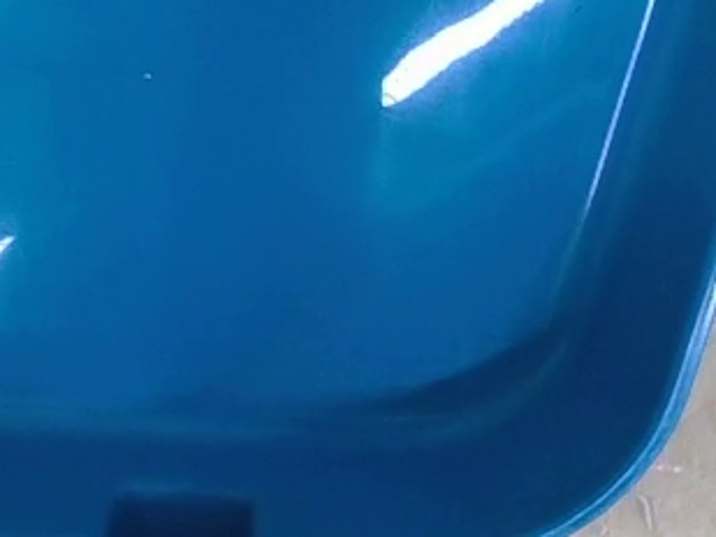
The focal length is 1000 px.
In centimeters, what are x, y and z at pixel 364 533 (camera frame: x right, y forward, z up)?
(0.1, 12.6, -3.4)

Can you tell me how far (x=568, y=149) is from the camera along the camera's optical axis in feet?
0.429

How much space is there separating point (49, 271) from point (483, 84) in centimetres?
6.1

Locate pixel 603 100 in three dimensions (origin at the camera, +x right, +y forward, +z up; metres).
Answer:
(0.029, 0.129, 0.020)

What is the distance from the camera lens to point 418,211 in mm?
132

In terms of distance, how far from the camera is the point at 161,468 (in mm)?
135

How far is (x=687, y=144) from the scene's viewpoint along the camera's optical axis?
122mm

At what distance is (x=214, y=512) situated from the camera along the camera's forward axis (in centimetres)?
13.0

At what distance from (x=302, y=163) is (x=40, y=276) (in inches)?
1.51

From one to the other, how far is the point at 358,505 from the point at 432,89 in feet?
0.177

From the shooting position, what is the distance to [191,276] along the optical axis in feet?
0.438

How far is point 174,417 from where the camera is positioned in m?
0.140

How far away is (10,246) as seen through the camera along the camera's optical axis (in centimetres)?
12.9

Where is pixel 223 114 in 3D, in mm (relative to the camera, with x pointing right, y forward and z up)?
(-17, 126, 19)

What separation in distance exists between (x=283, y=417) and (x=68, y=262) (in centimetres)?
3.7

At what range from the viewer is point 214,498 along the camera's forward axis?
131 millimetres

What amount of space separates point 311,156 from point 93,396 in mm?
46

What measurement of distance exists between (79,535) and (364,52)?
2.78 inches
